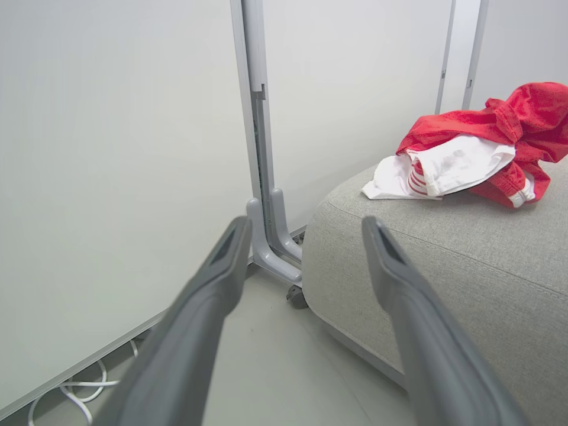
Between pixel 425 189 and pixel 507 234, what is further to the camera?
pixel 425 189

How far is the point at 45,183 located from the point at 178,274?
0.975 feet

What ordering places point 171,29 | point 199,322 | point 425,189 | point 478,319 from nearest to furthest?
point 199,322
point 478,319
point 425,189
point 171,29

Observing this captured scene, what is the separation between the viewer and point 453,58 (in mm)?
1213

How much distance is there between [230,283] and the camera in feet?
0.28

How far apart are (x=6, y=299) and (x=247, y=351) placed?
41.3cm

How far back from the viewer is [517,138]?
1.064ft

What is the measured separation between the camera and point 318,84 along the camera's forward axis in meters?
0.76

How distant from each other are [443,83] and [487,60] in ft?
0.69

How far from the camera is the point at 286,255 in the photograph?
32.53 inches

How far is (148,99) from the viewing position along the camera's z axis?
503mm

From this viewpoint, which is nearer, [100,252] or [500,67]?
[100,252]

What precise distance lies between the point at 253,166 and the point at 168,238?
24.6 cm

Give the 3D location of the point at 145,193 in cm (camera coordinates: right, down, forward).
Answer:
(-25.0, -3.6, 54.9)

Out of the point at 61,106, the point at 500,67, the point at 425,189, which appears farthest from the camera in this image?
the point at 500,67

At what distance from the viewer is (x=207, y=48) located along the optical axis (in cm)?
54.0

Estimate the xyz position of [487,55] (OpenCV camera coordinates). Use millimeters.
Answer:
(868, -673, 1107)

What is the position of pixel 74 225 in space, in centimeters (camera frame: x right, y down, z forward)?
(-33.2, 2.0, 48.9)

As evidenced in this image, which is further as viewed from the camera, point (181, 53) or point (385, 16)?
point (385, 16)

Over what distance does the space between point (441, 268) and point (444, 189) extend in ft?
0.34

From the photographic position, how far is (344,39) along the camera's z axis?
0.77 meters

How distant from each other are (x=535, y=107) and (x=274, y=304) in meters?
0.65

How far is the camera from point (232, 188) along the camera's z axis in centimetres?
67.9
